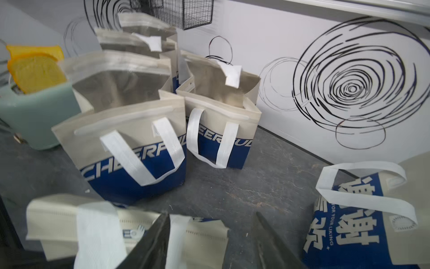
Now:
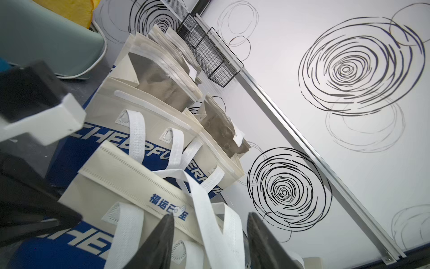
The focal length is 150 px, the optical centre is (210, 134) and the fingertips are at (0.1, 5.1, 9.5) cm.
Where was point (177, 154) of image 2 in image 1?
[172, 142]
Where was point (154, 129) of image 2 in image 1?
[142, 131]
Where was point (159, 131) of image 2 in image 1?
[148, 130]
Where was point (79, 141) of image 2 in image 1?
[97, 179]
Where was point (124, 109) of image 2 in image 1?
[99, 138]
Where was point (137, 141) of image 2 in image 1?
[126, 156]
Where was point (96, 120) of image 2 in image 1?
[92, 159]
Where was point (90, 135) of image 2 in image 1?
[99, 172]
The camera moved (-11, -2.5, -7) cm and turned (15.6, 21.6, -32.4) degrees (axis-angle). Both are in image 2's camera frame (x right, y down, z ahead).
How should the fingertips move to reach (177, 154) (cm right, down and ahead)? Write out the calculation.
Match in image 1: (172, 142)
Lens distortion: small
Corrected for the turn = (172, 142) rotated by (-15.6, -21.6, 32.4) degrees = (91, 143)
Disparity in x = 91 − 177 = -86 px
Pixels from centre = 91 − 210 = -119 px
Depth = (focal length × move right − pixels from centre × move ahead) / disparity = (150 × (-11) − (-119) × (-7)) / (-86) = (-1650 − 833) / (-86) = -2483 / (-86) = 28.9 cm
Right of the camera ≈ -6.4 cm
Down from the camera ≈ 3.7 cm
From the fingertips = (right, down, depth) − fingertips = (-6.4, 3.7, 28.9) − (0.1, 5.1, 9.5) = (-6.5, -1.4, 19.4) cm
If I closed now, would that point be between the fingertips? no
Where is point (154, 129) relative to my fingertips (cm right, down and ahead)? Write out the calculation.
Match in image 1: (142, 131)
Lens distortion: small
Corrected for the turn = (142, 131) rotated by (-15.6, -21.6, 32.4) degrees = (64, 110)
Disparity in x = 64 − 154 = -90 px
Pixels from centre = 64 − 210 = -146 px
Depth = (focal length × move right − pixels from centre × move ahead) / disparity = (150 × (-11) − (-146) × (-7)) / (-90) = (-1650 − 1022) / (-90) = -2672 / (-90) = 29.7 cm
Right of the camera = (x − centre x) × depth / focal length = (154 − 210) × 29.7 / 150 = -11.1 cm
Down from the camera = (y − centre y) × depth / focal length = (129 − 134) × 29.7 / 150 = -1.0 cm
From the fingertips = (right, down, depth) − fingertips = (-11.1, -1.0, 29.7) − (0.1, 5.1, 9.5) = (-11.2, -6.1, 20.2) cm
If I closed now, would that point be between the fingertips? no
